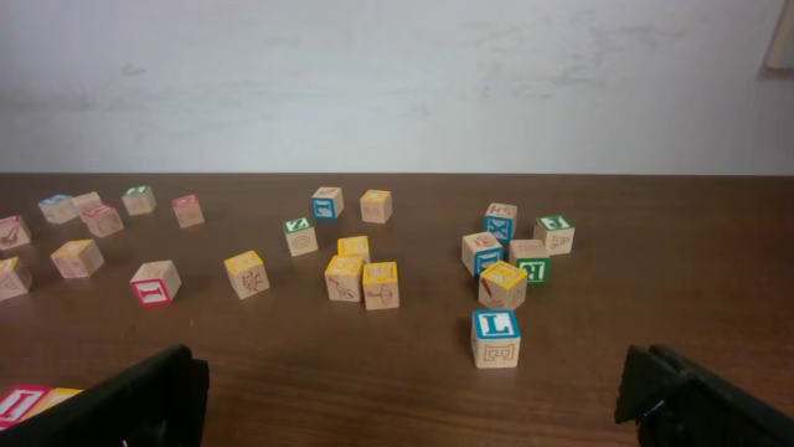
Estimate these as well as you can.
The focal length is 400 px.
Operator: For my lab report, what is the width of the block at (494, 324)? Give it in mm.
Robot: 34 mm
